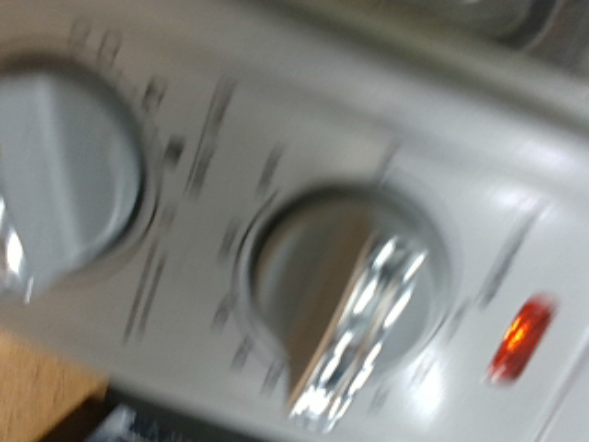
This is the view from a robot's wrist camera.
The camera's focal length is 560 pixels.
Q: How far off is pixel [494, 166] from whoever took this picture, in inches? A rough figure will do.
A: It's roughly 4 in from the lens.
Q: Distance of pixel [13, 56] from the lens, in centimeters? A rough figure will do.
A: Its depth is about 10 cm.
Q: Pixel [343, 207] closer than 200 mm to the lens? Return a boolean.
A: True
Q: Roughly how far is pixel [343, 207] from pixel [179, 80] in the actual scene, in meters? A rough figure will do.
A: I'd say 0.04 m.
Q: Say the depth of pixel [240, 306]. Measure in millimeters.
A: I'd estimate 113 mm.
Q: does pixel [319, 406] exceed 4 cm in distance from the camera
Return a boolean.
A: True
